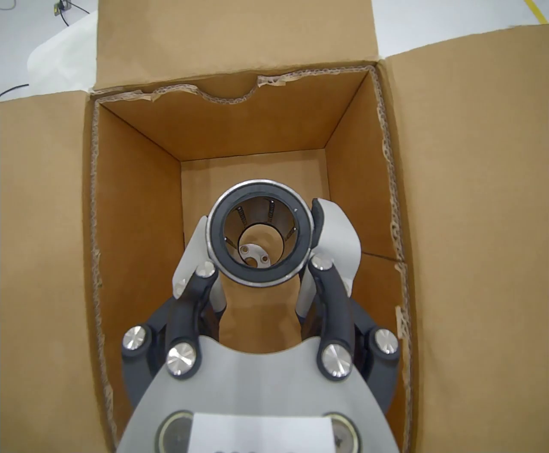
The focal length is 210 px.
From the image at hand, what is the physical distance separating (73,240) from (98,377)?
0.108 metres

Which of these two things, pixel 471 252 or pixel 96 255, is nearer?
pixel 471 252

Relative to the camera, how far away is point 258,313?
0.959ft

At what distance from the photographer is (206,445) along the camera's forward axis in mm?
42

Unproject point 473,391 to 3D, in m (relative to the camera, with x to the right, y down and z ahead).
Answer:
(0.128, 0.104, 0.107)

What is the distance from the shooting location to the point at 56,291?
0.146m

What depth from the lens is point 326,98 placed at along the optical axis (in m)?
0.182

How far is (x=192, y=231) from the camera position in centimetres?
30.3

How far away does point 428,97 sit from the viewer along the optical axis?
0.126 m

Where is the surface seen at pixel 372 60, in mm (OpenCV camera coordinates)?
(80, -120, 142)

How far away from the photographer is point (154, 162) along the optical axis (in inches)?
9.58

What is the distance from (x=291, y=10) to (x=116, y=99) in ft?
0.516

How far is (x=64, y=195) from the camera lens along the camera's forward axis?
0.151m

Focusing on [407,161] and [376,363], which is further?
[407,161]

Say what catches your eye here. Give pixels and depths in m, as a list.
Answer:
- metal cylinder (215,240): 0.092 m
- open cardboard box (136,205): 0.209 m

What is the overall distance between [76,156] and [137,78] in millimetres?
79

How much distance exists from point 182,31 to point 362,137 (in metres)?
0.169

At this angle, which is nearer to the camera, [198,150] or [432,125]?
[432,125]
